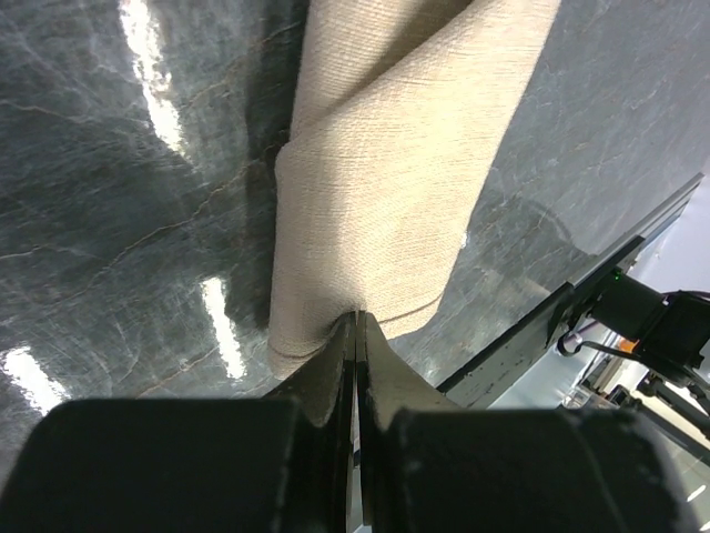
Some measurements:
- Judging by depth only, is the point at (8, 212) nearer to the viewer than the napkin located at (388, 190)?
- Yes.
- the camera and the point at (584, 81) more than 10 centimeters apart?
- Yes.
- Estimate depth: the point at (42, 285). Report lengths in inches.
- 3.8 inches.
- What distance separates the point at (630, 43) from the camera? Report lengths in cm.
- 23.2 centimeters.
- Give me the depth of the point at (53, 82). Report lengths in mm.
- 78 millimeters.
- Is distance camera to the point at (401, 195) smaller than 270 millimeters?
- Yes.
